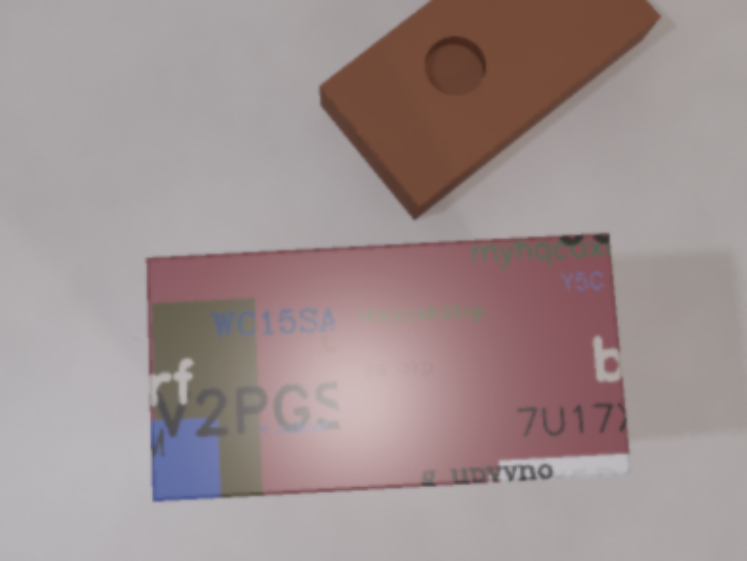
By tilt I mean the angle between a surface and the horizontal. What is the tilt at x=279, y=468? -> ~0°.
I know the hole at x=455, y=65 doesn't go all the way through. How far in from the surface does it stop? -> ~0.009 meters.
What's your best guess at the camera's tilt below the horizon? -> ~83°.
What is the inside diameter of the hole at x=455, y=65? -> ~0.020 meters.
